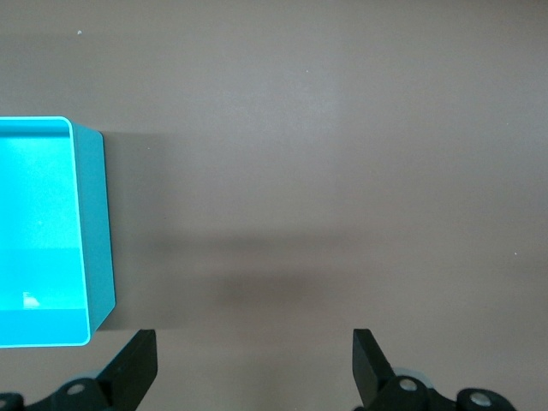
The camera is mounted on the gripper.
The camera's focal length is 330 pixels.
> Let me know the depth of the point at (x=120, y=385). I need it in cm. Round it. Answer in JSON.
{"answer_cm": 12}
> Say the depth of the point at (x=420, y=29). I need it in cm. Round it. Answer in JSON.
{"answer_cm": 52}
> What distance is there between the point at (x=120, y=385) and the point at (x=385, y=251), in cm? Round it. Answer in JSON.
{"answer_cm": 52}
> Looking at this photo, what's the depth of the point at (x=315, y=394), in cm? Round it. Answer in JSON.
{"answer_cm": 61}
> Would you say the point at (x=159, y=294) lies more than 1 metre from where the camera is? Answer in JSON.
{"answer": false}
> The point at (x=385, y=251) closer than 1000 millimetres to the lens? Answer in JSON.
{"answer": true}
